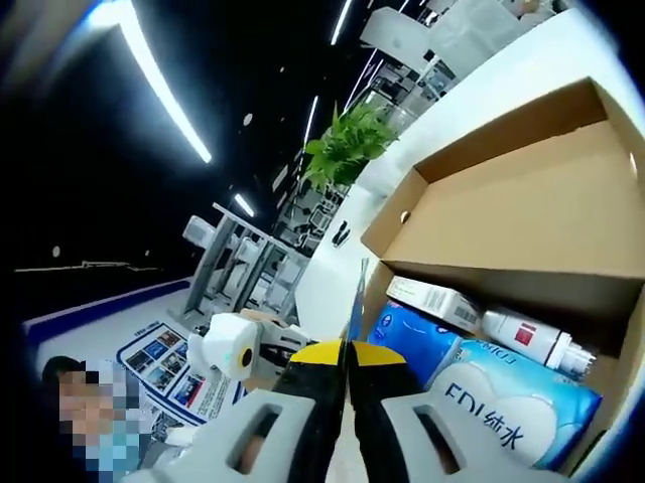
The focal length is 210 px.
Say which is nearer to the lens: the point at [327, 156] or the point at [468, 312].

the point at [468, 312]

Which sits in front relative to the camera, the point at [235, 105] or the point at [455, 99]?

the point at [455, 99]

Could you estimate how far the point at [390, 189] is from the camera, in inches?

27.9 in

